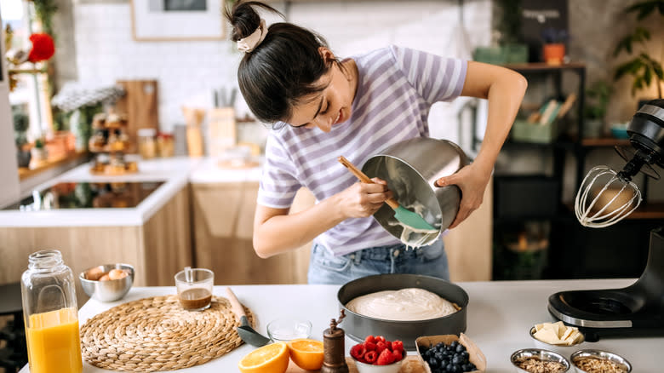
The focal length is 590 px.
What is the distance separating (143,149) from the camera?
12.1 ft

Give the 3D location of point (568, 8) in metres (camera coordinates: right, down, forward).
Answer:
(1.45, -1.10, 3.62)

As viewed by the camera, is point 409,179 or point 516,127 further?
point 516,127

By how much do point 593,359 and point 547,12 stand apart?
9.35 feet

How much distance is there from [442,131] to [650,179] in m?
1.45

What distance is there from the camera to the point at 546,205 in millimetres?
3551

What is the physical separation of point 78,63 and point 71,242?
1752 mm

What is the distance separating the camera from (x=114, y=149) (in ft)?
10.3

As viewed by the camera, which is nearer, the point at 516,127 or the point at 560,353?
the point at 560,353

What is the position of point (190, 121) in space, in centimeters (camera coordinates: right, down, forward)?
(-90, -41, 375)

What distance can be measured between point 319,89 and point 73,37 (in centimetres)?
295

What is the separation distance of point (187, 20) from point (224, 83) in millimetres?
444

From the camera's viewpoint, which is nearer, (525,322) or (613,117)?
(525,322)

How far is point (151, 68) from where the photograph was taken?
3.75 metres

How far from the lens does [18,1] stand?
10.9 ft

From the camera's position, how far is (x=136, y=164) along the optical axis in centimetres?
324

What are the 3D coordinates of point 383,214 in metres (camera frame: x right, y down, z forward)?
(0.14, 0.07, 1.56)

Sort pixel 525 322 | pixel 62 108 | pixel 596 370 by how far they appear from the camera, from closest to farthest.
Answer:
pixel 596 370 → pixel 525 322 → pixel 62 108

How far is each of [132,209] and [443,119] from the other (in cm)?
209

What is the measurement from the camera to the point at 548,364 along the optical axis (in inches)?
45.9

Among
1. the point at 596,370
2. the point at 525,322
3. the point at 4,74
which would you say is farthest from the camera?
the point at 4,74

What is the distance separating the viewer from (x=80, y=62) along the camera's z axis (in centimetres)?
372

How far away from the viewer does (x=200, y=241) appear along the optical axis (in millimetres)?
3328
